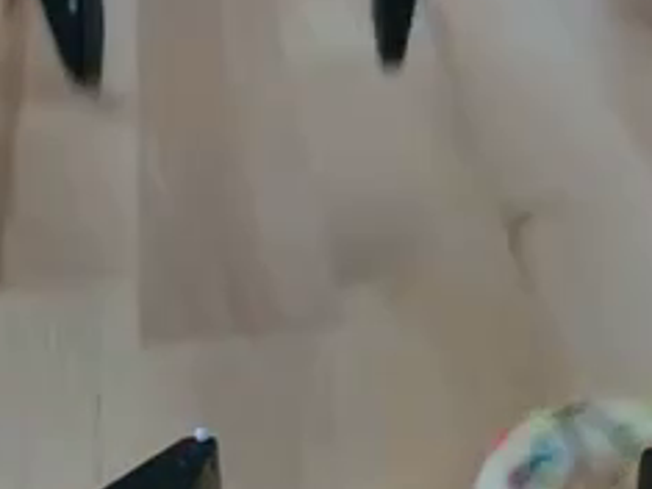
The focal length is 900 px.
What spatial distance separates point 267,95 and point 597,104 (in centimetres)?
9.6

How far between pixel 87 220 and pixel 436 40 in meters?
0.129

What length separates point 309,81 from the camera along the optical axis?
10.66 inches

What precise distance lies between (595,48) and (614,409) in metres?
0.166

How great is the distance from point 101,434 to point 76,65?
2.71 inches

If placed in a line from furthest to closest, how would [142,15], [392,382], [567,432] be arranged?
[142,15] → [392,382] → [567,432]

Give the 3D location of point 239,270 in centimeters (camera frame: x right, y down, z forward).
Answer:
(-2.0, 0.6, 20.8)

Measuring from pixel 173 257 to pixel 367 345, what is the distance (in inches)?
2.05

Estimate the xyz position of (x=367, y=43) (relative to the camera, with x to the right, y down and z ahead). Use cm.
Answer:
(1.3, -6.2, 28.8)

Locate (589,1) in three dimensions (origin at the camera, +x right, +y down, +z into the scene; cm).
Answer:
(9.1, -8.3, 31.3)

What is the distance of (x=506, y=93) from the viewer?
26.8cm

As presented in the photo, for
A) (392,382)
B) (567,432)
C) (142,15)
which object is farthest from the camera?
(142,15)

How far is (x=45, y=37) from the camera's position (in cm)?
28.6

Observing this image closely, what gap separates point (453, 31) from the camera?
29.5 centimetres

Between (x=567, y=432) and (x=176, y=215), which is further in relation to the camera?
(x=176, y=215)

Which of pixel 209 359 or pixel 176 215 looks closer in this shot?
pixel 209 359

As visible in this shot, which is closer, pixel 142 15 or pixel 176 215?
pixel 176 215

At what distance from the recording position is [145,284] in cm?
20.5

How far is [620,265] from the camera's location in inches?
8.36

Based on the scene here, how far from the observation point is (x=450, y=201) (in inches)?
9.01

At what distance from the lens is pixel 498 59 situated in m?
0.282

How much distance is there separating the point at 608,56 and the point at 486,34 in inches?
1.54

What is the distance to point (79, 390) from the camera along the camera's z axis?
0.594ft
